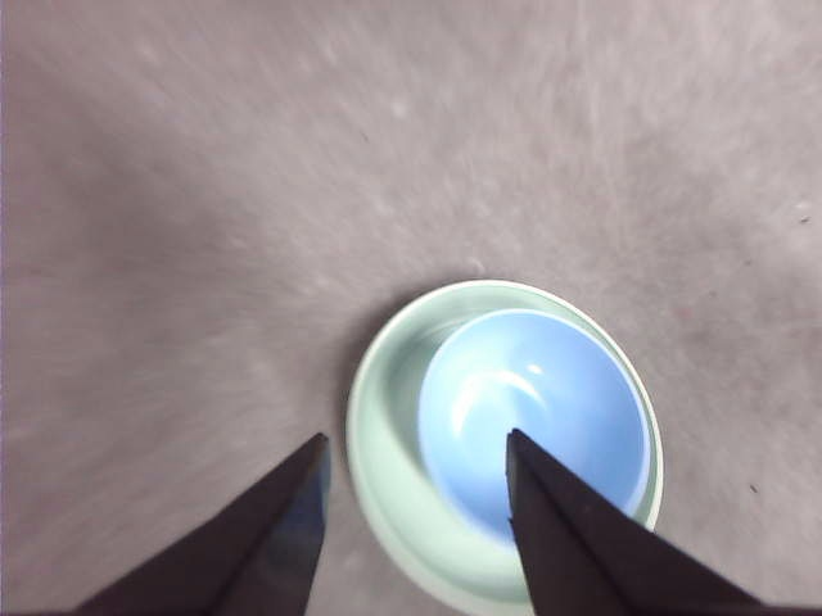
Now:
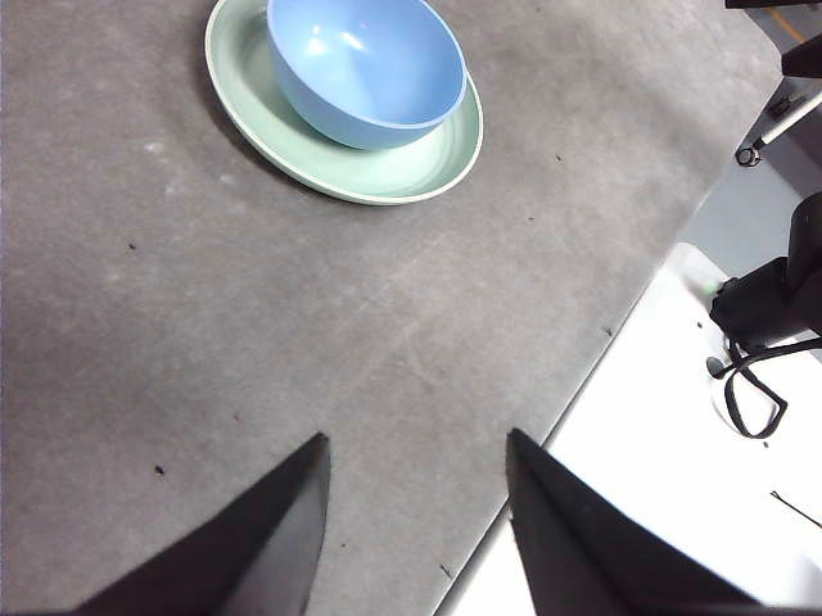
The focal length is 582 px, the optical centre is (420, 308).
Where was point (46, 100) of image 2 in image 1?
[175, 473]
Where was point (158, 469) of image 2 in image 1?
out of view
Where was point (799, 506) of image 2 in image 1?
out of view
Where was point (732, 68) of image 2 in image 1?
out of view
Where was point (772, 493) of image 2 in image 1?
out of view
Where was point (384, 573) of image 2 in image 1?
out of view
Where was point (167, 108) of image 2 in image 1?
hidden
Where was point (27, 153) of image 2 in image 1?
[146, 550]
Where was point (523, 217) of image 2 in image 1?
hidden
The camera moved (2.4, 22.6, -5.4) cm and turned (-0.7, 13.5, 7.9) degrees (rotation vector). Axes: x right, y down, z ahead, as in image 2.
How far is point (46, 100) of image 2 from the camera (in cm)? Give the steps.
Same point in image 1: (175, 473)
Lens distortion: small
Without the rotation = (175, 473) rotated by (0.7, -13.5, -7.9) degrees = (24, 534)
Disparity in y = 534 - 100 = 434 px
Pixels from centre = 534 - 308 = 226 px
Depth = (focal length * move down - pixels from centre * move ahead) / disparity = (582 * 22.6 - 226 * (-5.4)) / 434 = (13153.2 - (-1220.4)) / 434 = 14373.6 / 434 = 33.1 cm
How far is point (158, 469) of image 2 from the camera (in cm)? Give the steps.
Same point in image 1: out of view, so can't triangulate
Estimated depth ~ 28.2 cm
